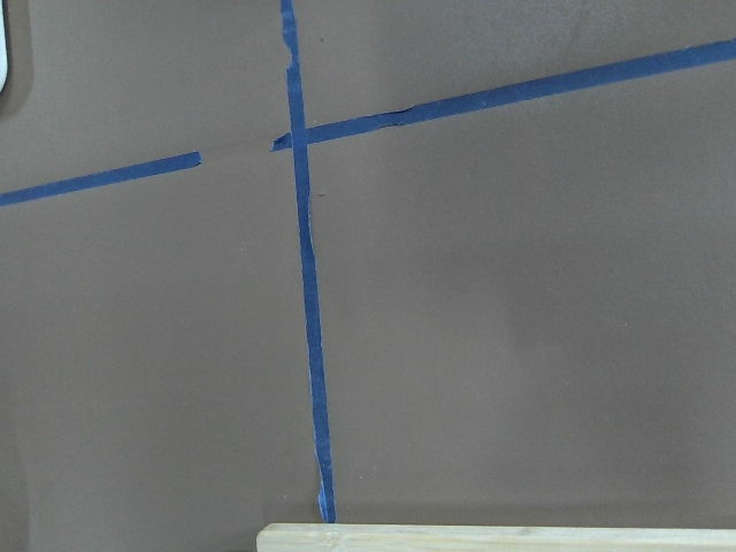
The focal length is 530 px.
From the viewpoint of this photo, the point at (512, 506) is 11.4 inches away.
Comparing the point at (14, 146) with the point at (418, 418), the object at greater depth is the point at (14, 146).
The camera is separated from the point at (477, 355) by 11.7 inches.
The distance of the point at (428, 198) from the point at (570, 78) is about 3.9 inches.
